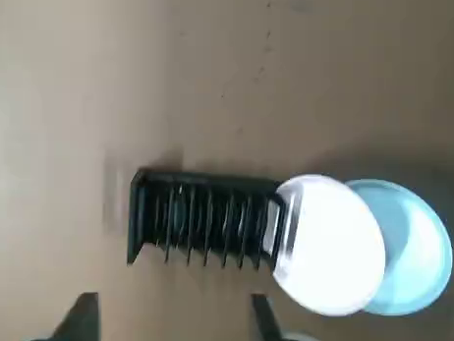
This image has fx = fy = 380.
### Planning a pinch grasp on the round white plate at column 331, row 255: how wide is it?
Roughly 145 millimetres

